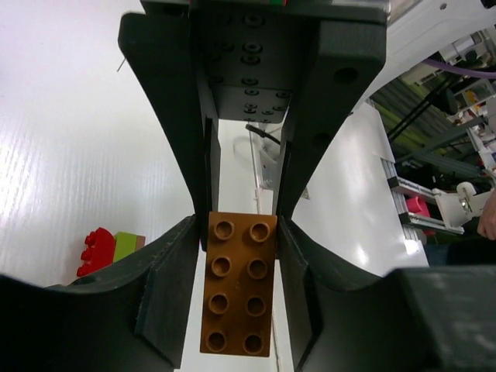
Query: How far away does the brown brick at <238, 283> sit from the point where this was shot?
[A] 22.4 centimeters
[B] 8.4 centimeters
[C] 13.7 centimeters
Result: C
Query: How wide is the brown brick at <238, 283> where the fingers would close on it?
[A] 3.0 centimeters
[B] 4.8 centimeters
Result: A
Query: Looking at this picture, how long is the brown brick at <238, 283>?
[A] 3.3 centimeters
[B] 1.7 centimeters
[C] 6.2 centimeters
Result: C
